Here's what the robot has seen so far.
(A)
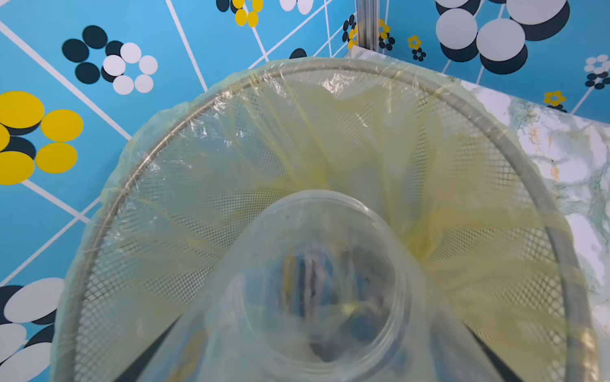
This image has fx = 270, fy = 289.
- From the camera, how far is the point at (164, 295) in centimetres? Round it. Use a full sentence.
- Along the camera's viewing axis, the point at (164, 295) is 20cm out.
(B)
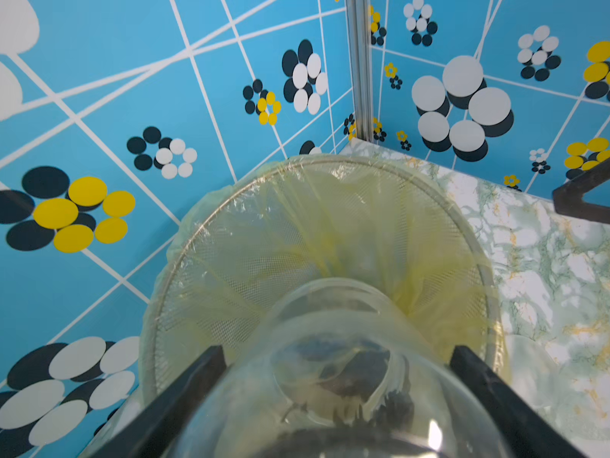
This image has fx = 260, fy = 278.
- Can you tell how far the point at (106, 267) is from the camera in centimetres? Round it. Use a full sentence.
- The point at (106, 267) lies at roughly 37cm from the camera.
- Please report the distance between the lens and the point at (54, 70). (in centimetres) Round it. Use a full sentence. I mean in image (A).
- The camera is separated from the point at (54, 70) by 25cm.
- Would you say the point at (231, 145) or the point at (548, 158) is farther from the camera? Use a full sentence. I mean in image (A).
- Between the point at (231, 145) and the point at (548, 158), the object deeper in the scene is the point at (548, 158).
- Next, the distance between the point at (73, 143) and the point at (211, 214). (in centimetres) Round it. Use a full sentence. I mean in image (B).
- From the point at (73, 143) to the point at (211, 214) it is 16cm.
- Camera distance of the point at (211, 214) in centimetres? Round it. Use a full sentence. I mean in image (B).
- The camera sees the point at (211, 214) at a depth of 26cm.
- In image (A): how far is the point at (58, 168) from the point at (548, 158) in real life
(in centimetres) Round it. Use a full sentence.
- Going straight from the point at (548, 158) to the point at (58, 168) covers 65cm.
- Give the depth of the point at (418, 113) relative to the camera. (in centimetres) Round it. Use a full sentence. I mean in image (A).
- The depth of the point at (418, 113) is 19cm.
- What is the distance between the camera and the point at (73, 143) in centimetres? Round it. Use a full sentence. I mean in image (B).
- The point at (73, 143) is at a depth of 29cm.
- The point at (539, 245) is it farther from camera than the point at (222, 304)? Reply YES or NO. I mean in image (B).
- YES
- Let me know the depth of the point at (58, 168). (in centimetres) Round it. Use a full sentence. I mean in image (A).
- The distance between the camera and the point at (58, 168) comes out to 29cm.
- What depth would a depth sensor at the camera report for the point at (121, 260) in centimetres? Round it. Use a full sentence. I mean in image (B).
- The distance between the lens and the point at (121, 260) is 38cm.
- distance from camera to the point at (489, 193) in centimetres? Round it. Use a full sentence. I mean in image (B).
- The estimated depth of the point at (489, 193) from the camera is 53cm.
